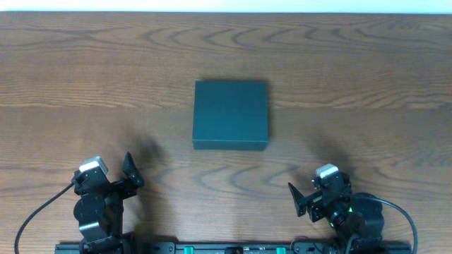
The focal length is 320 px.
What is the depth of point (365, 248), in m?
0.620
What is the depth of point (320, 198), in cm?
70.5
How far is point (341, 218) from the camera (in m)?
0.669
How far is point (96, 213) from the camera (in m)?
0.572
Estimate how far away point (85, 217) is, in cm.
56.8
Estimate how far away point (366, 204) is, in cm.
60.3
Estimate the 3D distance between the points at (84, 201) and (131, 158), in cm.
18.7
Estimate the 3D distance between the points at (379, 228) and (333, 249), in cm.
14.3
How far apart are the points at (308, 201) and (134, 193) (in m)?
0.388
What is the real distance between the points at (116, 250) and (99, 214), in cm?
8.4
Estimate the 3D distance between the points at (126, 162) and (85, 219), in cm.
18.0
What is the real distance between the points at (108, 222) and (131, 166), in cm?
13.7
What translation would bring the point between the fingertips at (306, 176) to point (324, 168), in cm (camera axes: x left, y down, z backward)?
-4.3, -2.1, 0.3
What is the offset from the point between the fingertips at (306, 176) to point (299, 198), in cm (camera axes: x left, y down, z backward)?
3.6, 3.6, 8.3
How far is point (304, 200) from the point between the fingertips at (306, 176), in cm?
10.1
